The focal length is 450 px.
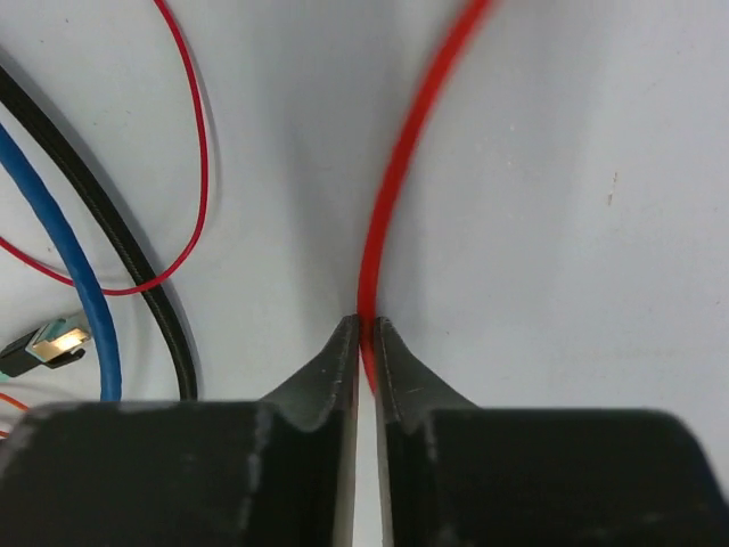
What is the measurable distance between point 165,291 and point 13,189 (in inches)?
2.21

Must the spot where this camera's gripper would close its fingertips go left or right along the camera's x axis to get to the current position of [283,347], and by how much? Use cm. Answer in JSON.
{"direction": "left", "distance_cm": 3.0}

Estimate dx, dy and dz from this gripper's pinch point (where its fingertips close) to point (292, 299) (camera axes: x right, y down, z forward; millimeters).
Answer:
(-25, -9, 1)

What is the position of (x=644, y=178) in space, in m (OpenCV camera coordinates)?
(0.078, -0.028, 0.125)

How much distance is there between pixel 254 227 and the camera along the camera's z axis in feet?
0.460

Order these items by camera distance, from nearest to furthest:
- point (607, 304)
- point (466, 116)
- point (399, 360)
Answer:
point (399, 360)
point (466, 116)
point (607, 304)

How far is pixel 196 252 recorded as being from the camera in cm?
14.6

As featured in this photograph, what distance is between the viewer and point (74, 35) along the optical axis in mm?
120

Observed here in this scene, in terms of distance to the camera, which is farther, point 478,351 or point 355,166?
point 478,351

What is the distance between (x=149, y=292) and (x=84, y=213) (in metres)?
0.032

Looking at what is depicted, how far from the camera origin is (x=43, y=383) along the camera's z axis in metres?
0.175

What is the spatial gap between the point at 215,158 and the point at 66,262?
0.052 metres

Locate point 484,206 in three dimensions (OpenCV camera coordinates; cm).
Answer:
(3.4, -2.1, 13.2)

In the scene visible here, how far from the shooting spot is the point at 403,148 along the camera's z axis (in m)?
0.126

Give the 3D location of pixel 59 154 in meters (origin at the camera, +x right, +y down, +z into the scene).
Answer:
(-0.091, -0.036, 0.129)

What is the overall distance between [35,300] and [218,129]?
0.318 ft

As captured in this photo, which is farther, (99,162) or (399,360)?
(99,162)

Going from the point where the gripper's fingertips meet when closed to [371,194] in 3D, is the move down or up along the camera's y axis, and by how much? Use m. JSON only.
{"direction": "up", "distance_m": 0.041}

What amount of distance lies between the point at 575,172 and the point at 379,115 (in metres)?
0.058

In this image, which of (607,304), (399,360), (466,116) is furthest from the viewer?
(607,304)

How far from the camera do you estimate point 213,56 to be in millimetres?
120

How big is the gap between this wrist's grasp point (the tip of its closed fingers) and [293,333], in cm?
2.7

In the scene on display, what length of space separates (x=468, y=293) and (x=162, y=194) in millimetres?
102

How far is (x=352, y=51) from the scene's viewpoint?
117 millimetres

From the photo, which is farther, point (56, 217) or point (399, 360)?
point (56, 217)

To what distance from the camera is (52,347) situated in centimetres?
15.2

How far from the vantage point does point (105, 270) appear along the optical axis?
0.495 ft
